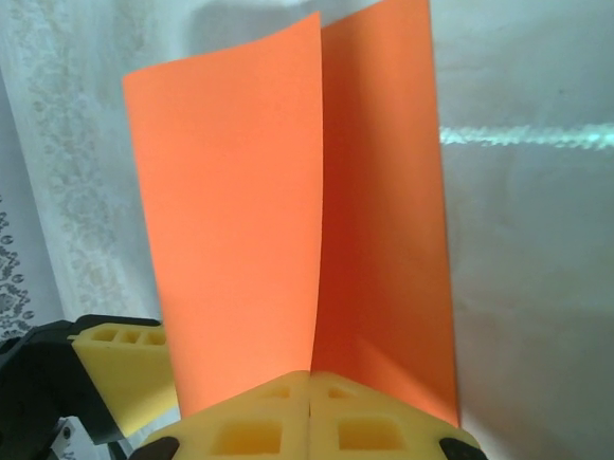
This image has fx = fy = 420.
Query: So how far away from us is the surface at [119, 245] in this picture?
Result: 0.272 m or so.
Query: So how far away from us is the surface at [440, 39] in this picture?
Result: 0.074 m or so.
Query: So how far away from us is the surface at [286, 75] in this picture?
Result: 0.105 m or so.
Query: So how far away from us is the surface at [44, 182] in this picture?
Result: 0.456 m or so.
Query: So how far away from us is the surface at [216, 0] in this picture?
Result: 0.123 m or so.
